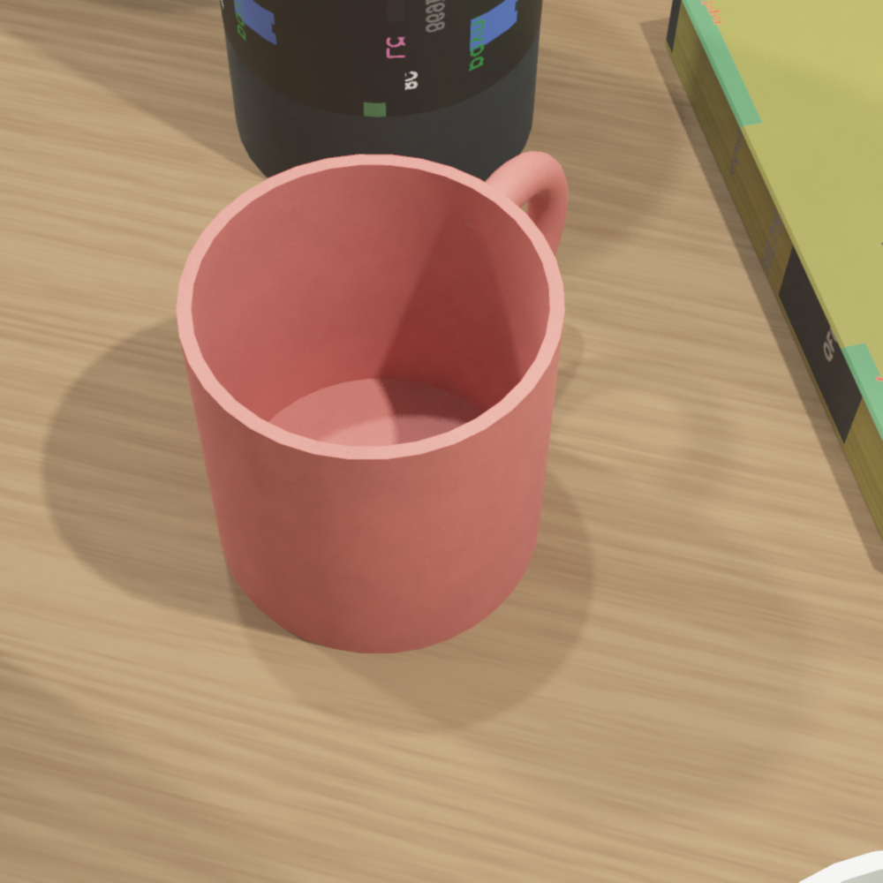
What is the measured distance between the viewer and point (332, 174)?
0.36 metres

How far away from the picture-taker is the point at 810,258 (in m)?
0.43

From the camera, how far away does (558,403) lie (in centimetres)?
43.1

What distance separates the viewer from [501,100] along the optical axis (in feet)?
1.47

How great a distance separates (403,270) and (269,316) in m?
0.03

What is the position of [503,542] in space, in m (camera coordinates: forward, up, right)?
(0.373, -0.023, 0.014)

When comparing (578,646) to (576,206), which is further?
(576,206)

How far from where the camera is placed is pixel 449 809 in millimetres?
370

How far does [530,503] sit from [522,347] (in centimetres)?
3.7

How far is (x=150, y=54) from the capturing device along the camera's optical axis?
50.1 cm

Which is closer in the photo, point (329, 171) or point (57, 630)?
point (329, 171)

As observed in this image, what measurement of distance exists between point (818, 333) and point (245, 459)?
16.5 centimetres

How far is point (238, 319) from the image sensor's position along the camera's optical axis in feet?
1.25

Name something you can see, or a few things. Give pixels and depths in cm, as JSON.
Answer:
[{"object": "mug", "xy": [378, 358], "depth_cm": 42.3}]

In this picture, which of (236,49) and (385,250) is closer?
(385,250)

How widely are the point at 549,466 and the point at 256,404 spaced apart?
0.247ft

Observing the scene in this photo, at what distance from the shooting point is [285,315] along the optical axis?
0.40m

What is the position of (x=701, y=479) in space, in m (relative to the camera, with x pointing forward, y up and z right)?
(0.419, -0.009, 0.066)
